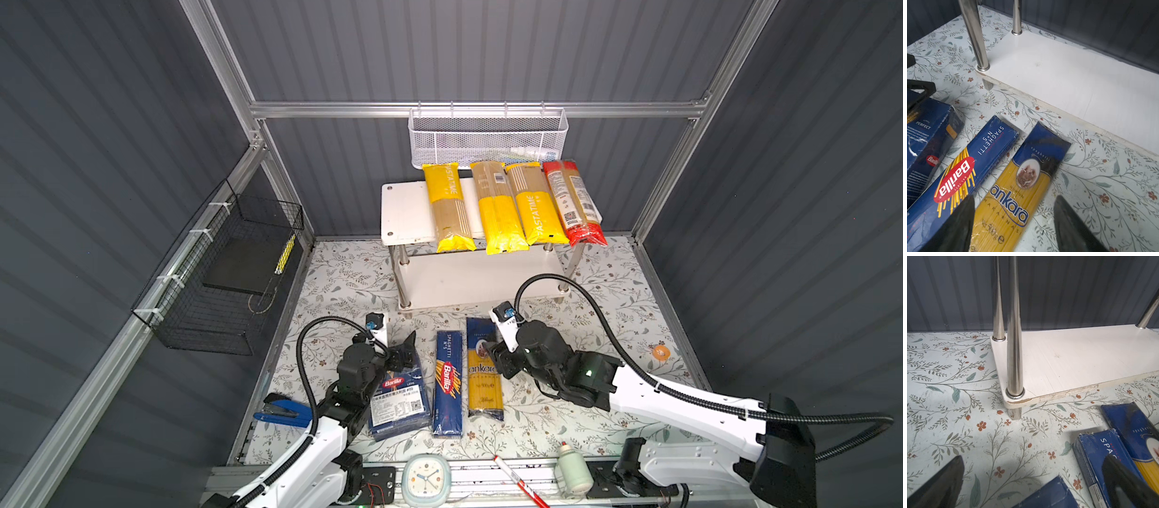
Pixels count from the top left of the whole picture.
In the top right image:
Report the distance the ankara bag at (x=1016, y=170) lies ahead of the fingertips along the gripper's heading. Still 136 millimetres.
